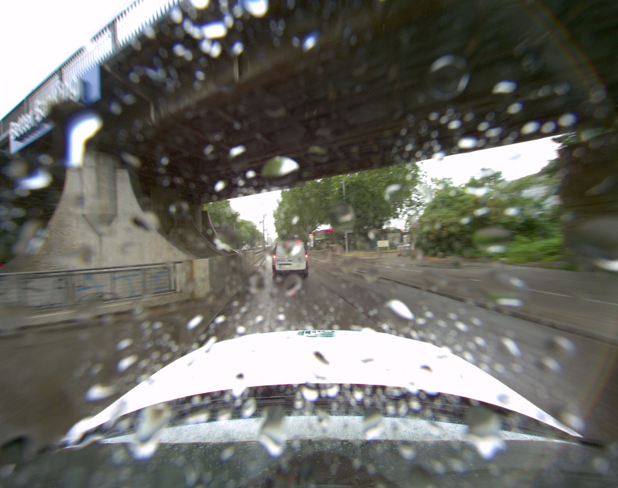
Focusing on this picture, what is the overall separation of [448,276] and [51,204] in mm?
27015

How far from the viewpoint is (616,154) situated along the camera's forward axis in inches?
294

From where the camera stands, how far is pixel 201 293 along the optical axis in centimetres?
604

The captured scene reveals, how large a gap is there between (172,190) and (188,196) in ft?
16.3

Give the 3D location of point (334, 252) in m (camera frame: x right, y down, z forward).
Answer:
(3.75, 1.68, 40.92)

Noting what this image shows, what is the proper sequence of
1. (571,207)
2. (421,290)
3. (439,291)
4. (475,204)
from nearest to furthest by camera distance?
1. (439,291)
2. (421,290)
3. (571,207)
4. (475,204)

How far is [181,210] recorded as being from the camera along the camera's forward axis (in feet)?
40.7

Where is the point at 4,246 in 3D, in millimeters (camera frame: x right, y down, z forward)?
(-19533, 264, 14606)

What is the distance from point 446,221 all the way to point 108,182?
18227mm

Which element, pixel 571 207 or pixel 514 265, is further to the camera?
pixel 514 265

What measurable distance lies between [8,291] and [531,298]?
10949 millimetres

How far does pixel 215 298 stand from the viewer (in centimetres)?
626

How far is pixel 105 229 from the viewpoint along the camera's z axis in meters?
7.88

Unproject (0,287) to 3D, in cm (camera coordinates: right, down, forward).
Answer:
(-574, 80, 424)

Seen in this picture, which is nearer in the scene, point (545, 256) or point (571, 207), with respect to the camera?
point (571, 207)

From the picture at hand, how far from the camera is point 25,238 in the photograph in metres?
15.9

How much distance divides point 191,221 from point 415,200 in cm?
3831

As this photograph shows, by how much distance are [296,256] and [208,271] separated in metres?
4.82

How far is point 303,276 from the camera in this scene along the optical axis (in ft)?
34.4

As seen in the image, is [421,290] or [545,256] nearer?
[421,290]

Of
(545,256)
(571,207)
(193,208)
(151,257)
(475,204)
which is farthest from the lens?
(193,208)

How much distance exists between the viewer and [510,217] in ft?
49.4

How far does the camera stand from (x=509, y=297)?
18.8 ft
